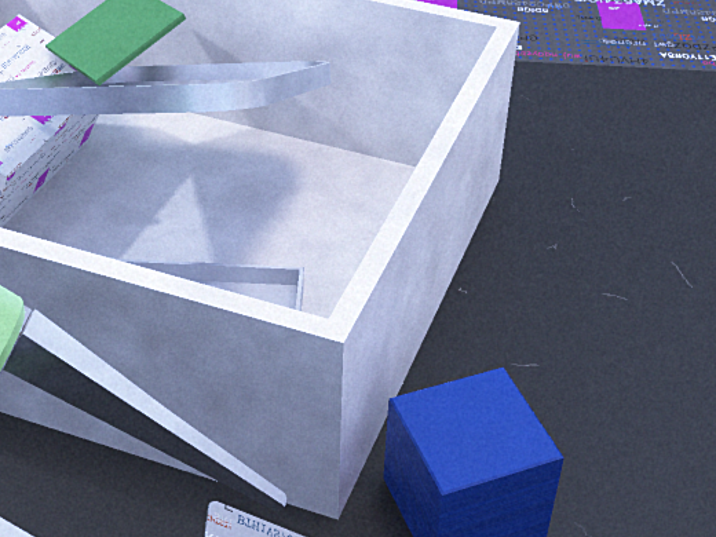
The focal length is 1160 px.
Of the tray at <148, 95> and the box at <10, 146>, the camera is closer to the tray.
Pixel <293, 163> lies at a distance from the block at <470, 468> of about 327 millimetres.
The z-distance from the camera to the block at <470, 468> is 516 millimetres.
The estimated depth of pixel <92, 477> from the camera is 583 millimetres.
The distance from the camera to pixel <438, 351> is 657 millimetres.
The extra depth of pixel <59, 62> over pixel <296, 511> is 169 millimetres.
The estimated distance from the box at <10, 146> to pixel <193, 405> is 226 millimetres.
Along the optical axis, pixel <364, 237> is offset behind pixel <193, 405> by 175 millimetres.
